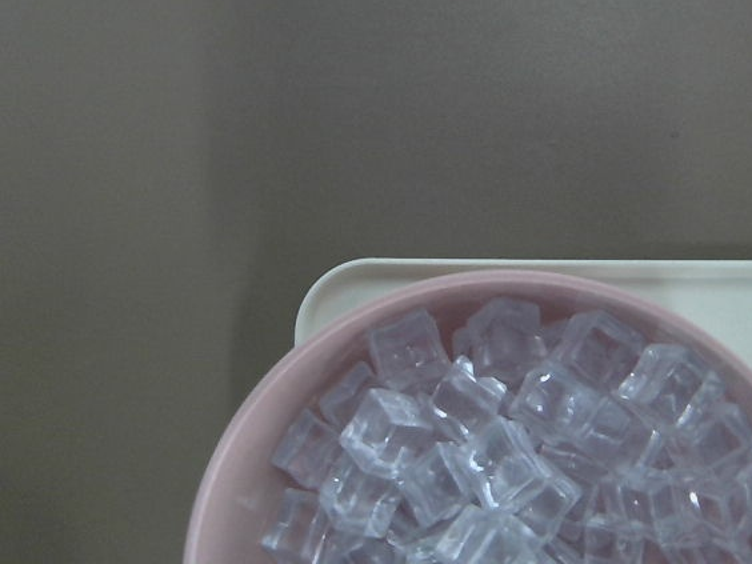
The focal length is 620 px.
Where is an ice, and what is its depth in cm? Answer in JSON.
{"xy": [310, 450], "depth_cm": 23.0}
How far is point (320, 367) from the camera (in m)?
0.223
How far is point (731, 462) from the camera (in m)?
0.203
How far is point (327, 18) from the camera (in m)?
0.296
